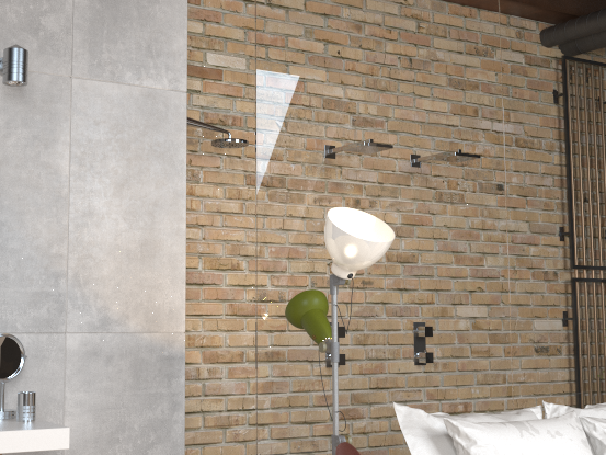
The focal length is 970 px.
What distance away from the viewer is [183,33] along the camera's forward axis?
4.58 metres

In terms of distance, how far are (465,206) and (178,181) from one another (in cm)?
135

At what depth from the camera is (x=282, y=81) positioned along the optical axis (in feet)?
13.5

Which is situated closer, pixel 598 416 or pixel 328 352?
pixel 328 352

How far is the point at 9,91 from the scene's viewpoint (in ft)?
13.4

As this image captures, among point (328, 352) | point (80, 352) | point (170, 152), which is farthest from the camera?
point (170, 152)

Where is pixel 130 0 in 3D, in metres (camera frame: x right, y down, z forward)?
(-0.80, -1.05, 4.44)

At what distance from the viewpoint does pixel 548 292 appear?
488 cm

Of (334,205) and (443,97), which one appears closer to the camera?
(334,205)

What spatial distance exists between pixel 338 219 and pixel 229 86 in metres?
1.73

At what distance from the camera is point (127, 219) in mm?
4346

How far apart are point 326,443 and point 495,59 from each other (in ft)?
6.75

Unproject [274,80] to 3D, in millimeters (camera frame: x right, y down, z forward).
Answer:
(-121, -621, 4092)

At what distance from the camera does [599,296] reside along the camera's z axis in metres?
5.09

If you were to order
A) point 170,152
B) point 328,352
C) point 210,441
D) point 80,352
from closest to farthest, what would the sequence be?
point 328,352 → point 80,352 → point 170,152 → point 210,441

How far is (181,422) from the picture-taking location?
441 centimetres

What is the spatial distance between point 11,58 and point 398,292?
1943 millimetres

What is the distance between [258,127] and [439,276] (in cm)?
114

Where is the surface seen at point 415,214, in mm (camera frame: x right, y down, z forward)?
(509, -61, 4459)

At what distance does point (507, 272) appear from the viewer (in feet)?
15.6

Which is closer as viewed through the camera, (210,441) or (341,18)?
(341,18)

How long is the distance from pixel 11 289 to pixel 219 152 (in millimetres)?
1507

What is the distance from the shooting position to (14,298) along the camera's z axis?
403 centimetres
